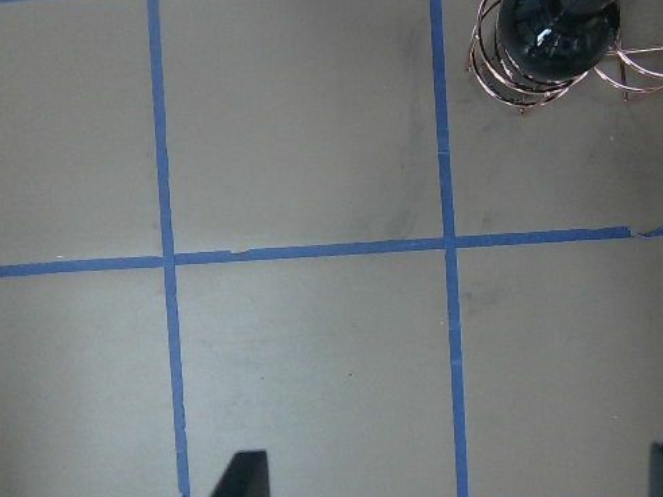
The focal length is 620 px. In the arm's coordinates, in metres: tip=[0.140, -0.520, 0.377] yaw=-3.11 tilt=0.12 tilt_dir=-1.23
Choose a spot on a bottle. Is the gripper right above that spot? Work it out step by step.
Bottle: pixel (559, 18)
Spot straight below the gripper: (441, 307)
Gap right in the picture ≈ 0.067 m
Gap up in the picture ≈ 0.180 m
Picture right, in the arm's axes = (cos(yaw), sin(yaw)) = (cos(-3.11), sin(-3.11)) = (-1.000, -0.032)
Picture up, in the arm's axes = (-sin(yaw), cos(yaw)) = (0.032, -1.000)
Move = gap right × picture right + gap up × picture up = 0.067 × (-1.000, -0.032) + 0.180 × (0.032, -1.000) = (-0.061, -0.182) m
Target = tip + move = (0.140, -0.520) + (-0.061, -0.182) = (0.079, -0.702) m
Distance to move = √((-0.061)² + (-0.182)²) = 0.192 m
Lined up (within 0.02 m)? 0.192 ≥ 0.02, so no
